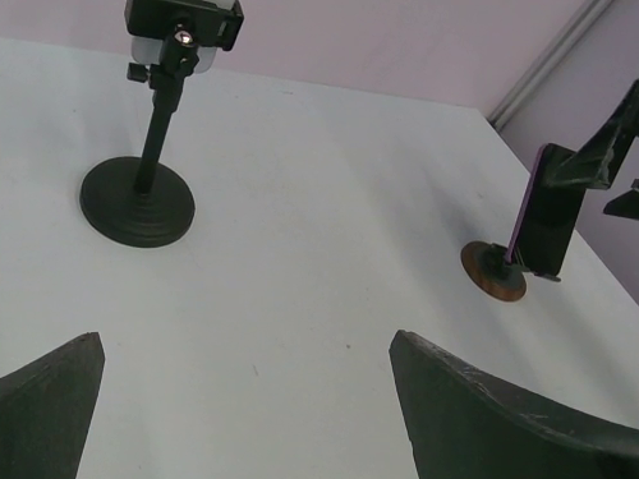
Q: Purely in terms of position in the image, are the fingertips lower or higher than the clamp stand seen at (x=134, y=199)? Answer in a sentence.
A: In the image, the fingertips appear lower than the clamp stand seen at (x=134, y=199).
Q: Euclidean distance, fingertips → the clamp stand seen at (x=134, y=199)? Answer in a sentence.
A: Measured at the fingertips, my distance to the clamp stand seen at (x=134, y=199) is 356mm.
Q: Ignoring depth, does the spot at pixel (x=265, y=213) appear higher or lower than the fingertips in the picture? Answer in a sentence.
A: The spot at pixel (x=265, y=213) is higher in the picture.
